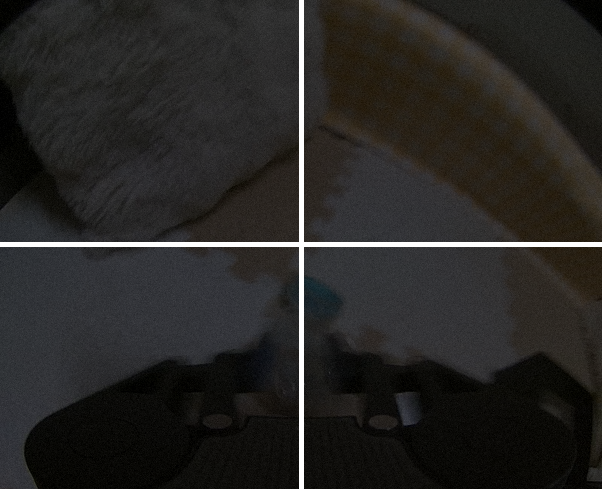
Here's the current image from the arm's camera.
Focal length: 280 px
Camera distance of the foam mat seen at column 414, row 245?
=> 30.4 cm
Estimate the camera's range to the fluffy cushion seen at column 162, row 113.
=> 14.5 cm
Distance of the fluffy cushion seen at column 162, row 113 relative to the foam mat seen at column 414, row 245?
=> 28.2 cm
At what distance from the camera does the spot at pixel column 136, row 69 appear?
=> 11.1 cm
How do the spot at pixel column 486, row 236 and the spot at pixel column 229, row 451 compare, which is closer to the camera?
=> the spot at pixel column 229, row 451
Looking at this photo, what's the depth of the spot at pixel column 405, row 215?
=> 32.9 cm
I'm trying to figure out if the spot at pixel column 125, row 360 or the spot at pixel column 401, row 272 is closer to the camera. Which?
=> the spot at pixel column 125, row 360
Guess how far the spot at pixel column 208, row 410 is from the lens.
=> 6.5 cm
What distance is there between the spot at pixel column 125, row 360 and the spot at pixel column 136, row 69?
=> 18.9 cm
